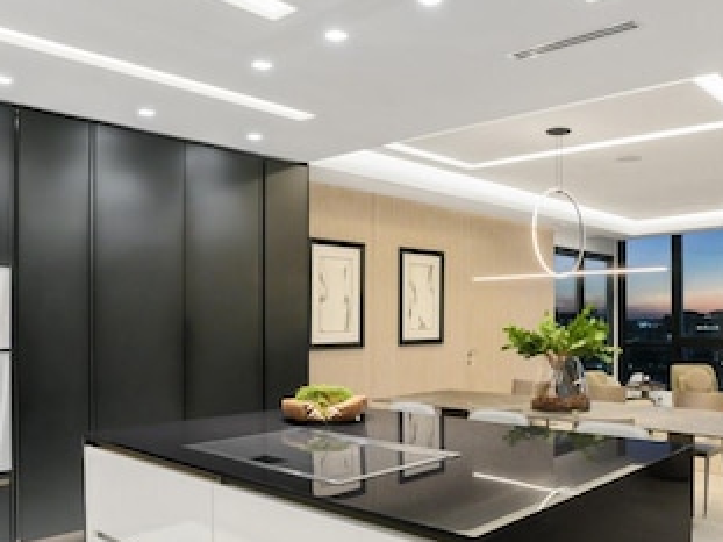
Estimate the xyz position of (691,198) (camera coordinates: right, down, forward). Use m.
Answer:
(3.76, -0.82, 7.92)

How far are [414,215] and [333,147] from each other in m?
2.34

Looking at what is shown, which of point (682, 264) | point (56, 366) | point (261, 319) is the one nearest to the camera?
point (56, 366)

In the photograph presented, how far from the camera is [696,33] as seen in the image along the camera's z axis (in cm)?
301

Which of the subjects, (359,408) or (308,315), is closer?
(359,408)

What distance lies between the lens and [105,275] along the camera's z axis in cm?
460

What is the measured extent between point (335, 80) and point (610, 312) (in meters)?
8.20

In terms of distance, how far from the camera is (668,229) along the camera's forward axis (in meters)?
9.75

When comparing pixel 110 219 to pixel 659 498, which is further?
pixel 110 219

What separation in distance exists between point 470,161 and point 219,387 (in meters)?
2.99

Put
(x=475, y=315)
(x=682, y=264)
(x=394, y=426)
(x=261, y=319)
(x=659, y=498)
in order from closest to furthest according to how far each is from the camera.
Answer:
(x=659, y=498) → (x=394, y=426) → (x=261, y=319) → (x=475, y=315) → (x=682, y=264)

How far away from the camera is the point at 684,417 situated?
15.8 feet

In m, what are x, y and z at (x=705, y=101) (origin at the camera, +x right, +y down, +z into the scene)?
(2.22, -1.09, 4.52)

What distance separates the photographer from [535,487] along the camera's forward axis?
2.04 meters

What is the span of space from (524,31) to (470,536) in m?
2.20

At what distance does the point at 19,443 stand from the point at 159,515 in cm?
186

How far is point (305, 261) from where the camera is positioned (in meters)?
5.65

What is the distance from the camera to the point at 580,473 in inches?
86.4

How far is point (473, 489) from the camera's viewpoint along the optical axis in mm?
2037

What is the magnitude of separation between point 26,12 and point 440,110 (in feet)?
6.90

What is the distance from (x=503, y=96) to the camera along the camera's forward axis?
3913 mm

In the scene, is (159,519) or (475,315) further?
(475,315)

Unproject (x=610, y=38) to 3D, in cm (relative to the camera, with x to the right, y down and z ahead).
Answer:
(108, -99, 308)
